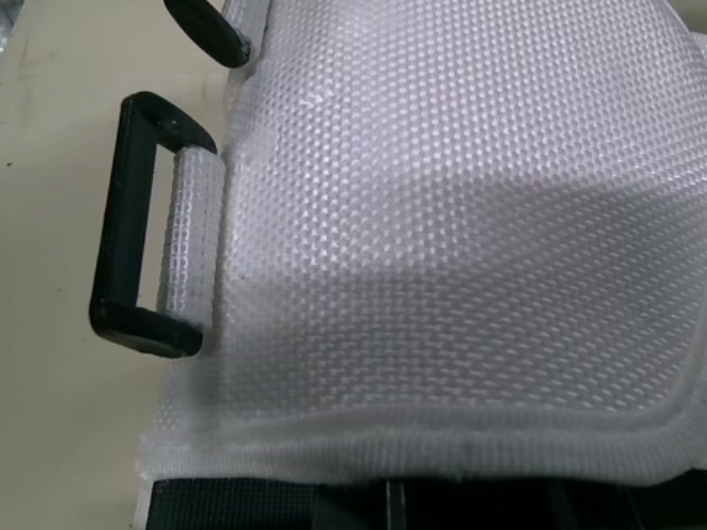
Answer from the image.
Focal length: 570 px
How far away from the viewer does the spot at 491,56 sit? Roughly 81 mm from the viewpoint.
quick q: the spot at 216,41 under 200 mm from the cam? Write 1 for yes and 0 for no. 1
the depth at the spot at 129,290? Roughly 65 mm.
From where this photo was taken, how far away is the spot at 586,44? The camera is 84 mm from the spot at 586,44.
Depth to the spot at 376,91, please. It's roughly 78 mm from the lens.
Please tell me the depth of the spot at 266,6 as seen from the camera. The camera is 91 mm from the spot at 266,6.
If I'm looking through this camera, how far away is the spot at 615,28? Approximately 86 mm.
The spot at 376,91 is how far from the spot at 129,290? Around 41 mm, point to point.
